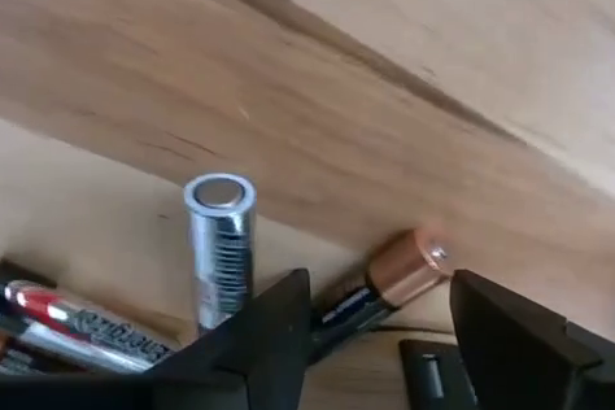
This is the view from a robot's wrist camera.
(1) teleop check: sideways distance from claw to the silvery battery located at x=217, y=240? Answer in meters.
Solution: 0.037 m left, approximately.
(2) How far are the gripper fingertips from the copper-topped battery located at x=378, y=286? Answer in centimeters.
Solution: About 0.5 cm straight-line.
